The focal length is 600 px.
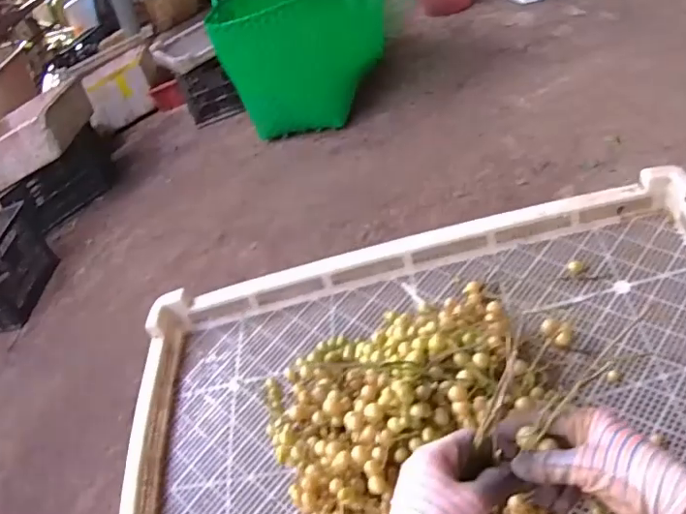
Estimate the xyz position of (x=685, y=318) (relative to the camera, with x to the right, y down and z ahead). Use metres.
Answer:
(0.392, 0.070, 0.603)

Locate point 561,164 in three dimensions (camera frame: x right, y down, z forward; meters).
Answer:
(0.533, -0.237, 1.404)

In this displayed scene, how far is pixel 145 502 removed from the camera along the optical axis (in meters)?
0.653

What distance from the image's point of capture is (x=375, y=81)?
203.6 cm

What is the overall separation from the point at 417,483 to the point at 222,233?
1.325 metres

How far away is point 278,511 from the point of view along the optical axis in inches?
24.20

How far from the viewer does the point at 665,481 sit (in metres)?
0.325

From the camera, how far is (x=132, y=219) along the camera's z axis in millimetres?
1922

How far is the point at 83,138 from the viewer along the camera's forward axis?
222.2 cm

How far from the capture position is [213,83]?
215.2 cm

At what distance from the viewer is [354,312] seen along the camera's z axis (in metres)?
0.789

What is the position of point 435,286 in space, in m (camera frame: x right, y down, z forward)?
(0.121, 0.038, 0.764)

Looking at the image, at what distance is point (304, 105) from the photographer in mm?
1756
